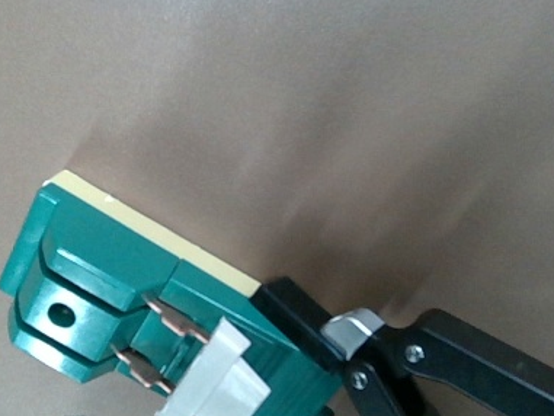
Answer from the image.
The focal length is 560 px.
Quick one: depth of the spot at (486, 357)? 16.0 centimeters.
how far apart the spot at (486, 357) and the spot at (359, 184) ~6.6 centimeters
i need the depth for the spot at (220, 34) Somewhere near 18.0 centimeters.
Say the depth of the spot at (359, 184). 19.2 centimeters.
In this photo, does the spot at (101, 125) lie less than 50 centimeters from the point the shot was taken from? yep
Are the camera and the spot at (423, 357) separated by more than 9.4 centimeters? yep
